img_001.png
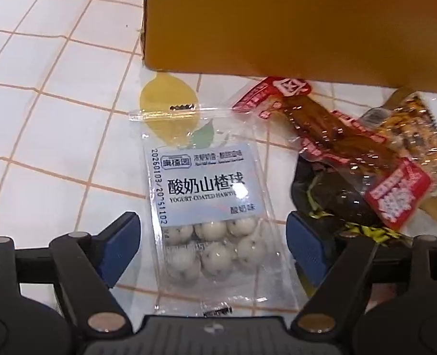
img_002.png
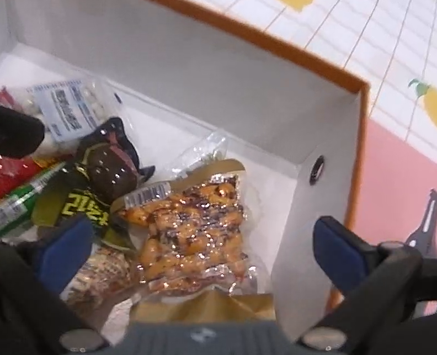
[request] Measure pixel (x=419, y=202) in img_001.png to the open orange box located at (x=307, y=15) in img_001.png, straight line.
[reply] Roughly 13.0 cm
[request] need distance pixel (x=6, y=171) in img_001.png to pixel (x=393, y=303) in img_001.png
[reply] Roughly 18.9 cm
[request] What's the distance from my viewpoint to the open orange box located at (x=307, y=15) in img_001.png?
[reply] Roughly 18.2 cm
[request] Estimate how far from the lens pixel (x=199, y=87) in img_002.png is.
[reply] Roughly 30.1 cm
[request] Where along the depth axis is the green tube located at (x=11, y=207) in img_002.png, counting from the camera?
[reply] Roughly 24.5 cm
